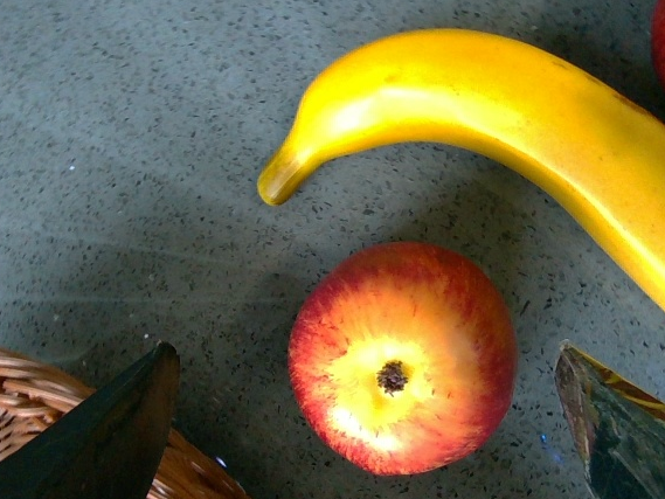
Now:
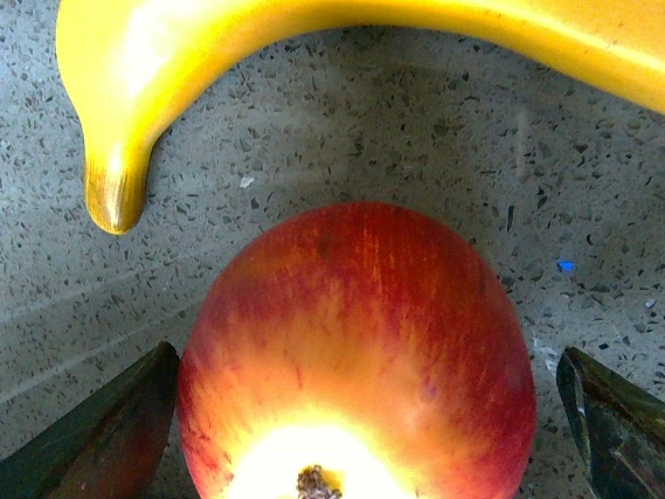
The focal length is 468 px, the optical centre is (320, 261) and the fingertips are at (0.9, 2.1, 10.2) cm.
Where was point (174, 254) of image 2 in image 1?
[294, 234]
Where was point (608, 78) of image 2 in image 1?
[616, 251]
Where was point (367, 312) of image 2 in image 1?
[458, 296]
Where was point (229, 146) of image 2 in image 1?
[369, 186]
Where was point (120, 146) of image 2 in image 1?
[309, 152]
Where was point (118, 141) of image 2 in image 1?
[310, 149]
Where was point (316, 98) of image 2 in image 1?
[438, 184]
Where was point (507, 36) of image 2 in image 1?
[571, 202]
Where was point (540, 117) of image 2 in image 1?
[566, 256]
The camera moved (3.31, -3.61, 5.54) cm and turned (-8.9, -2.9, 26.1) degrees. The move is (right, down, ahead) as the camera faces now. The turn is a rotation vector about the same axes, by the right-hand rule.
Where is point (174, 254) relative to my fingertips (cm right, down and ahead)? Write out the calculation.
Same point in image 1: (294, 234)
Lens distortion: small
Corrected for the turn = (294, 234) rotated by (8.9, 2.9, -26.1) degrees = (291, 172)
Parallax in x = 291 - 174 = 117 px
Pixels from centre = 291 - 320 = -29 px
Depth = (focal length × move right - pixels from centre × move ahead) / parallax = (468 × 3.31 - (-29) × 5.54) / 117 = (1549.08 - (-160.66)) / 117 = 1709.74 / 117 = 14.6 cm
Right of the camera = (x - centre x) × depth / focal length = (174 - 320) × 14.6 / 468 = -4.6 cm
Down from the camera = (y - centre y) × depth / focal length = (254 - 261) × 14.6 / 468 = -0.2 cm
Offset = (right, down, depth) - fingertips = (-4.6, -0.2, 14.6) - (0.9, 2.1, 10.2) = (-5.5, -2.3, 4.4) cm
Between the fingers? no
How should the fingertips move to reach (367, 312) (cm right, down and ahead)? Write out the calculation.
Same point in image 1: (458, 296)
Lens distortion: small
Corrected for the turn = (458, 296) rotated by (8.9, 2.9, -26.1) degrees = (470, 154)
Parallax in y = 154 - 312 = -158 px
Pixels from centre = 154 - 261 = -107 px
Depth = (focal length × move down - pixels from centre × move ahead) / parallax = (468 × (-3.61) - (-107) × 5.54) / (-158) = (-1689.48 - (-592.78)) / (-158) = -1096.7 / (-158) = 6.9 cm
Right of the camera = (x - centre x) × depth / focal length = (367 - 320) × 6.9 / 468 = 0.7 cm
Down from the camera = (y - centre y) × depth / focal length = (312 - 261) × 6.9 / 468 = 0.8 cm
Offset = (right, down, depth) - fingertips = (0.7, 0.8, 6.9) - (0.9, 2.1, 10.2) = (-0.2, -1.3, -3.3) cm
Between the fingers? no
